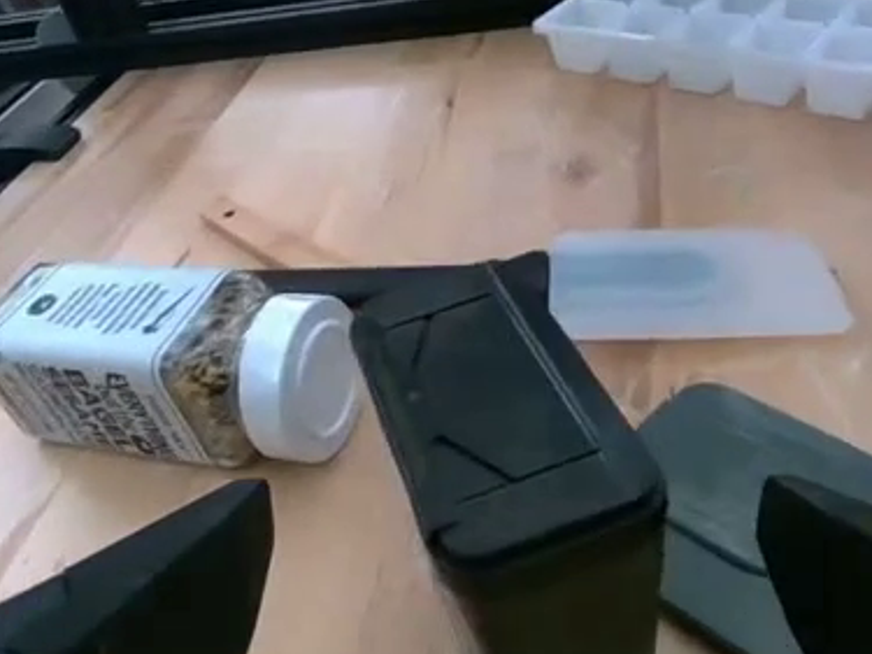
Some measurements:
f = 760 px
The black tin at (510, 524) lies, in relation to the flat translucent lid, on the left side of it in the image.
Toward the black tin at (510, 524), the flat translucent lid must move in the image in this vertical direction: down.
Compared with the flat translucent lid, the black tin at (510, 524) is, in distance from the camera, closer.
